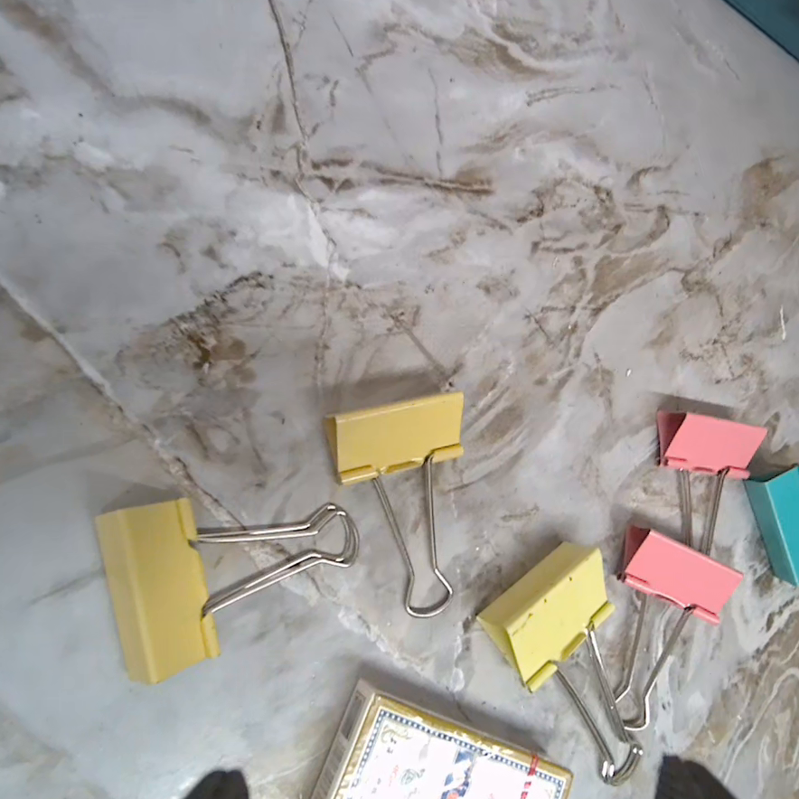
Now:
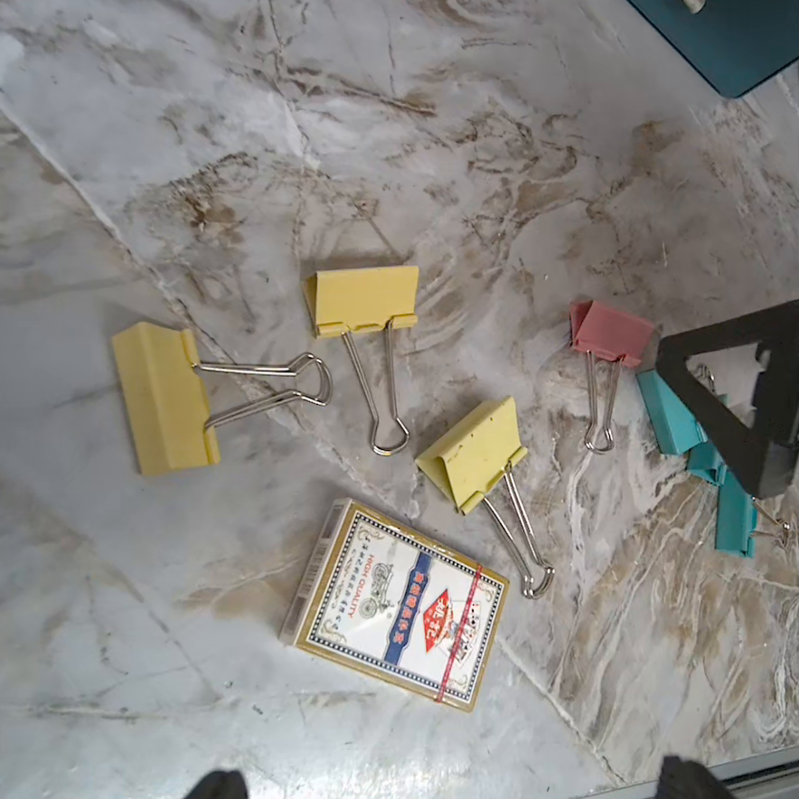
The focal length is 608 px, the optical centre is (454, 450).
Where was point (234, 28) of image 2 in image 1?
[249, 125]
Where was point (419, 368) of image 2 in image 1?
[467, 505]
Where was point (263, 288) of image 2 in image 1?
[278, 432]
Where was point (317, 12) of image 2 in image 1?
[349, 89]
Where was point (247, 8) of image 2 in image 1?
[265, 98]
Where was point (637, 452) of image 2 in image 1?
[743, 577]
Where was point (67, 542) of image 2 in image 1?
[43, 761]
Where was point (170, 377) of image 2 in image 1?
[158, 563]
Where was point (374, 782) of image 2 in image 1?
out of view
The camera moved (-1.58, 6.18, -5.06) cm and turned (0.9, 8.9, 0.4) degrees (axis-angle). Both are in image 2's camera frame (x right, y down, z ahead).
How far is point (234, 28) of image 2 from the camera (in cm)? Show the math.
Match in image 1: (249, 125)
Lens distortion: small, but non-square pixels can throw off triangulation
Depth by eye ≈ 26.2 cm
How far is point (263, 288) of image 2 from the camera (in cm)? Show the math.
Match in image 1: (278, 432)
Lens distortion: small, but non-square pixels can throw off triangulation
Depth by eye ≈ 25.8 cm
